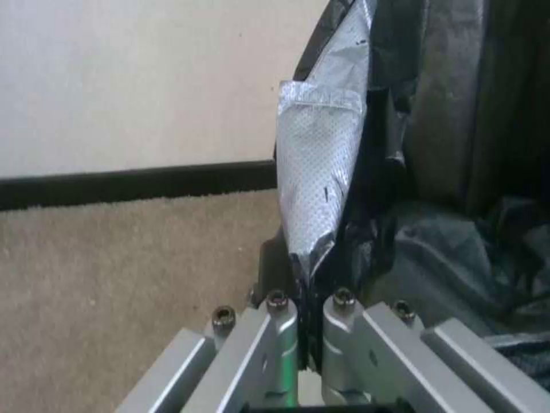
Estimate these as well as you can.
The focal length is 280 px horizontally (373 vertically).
[request] Estimate how far from the lens the spot at pixel 204,234 is.
A) 164.9 centimetres B) 92.6 centimetres C) 52.0 centimetres
[reply] C)
[request] Distance of the spot at pixel 231,272 from the lens?
A) 47.9 centimetres B) 12.2 centimetres C) 30.4 centimetres D) 19.3 centimetres
[reply] A)
[request] Does the spot at pixel 101,304 lie farther from the camera than the spot at pixel 174,212?
A) Yes B) No
[reply] B)
[request] Work out how far the spot at pixel 37,131 is from the camera's viewpoint.
A) 134.7 centimetres B) 45.9 centimetres C) 78.6 centimetres D) 26.8 centimetres
[reply] B)
[request] Guess how far the spot at pixel 209,254 is from the lens.
A) 127.4 centimetres B) 49.7 centimetres C) 79.5 centimetres D) 31.0 centimetres
[reply] B)
[request] please estimate depth for the spot at pixel 124,103
A) 24.6 centimetres B) 46.3 centimetres
[reply] B)
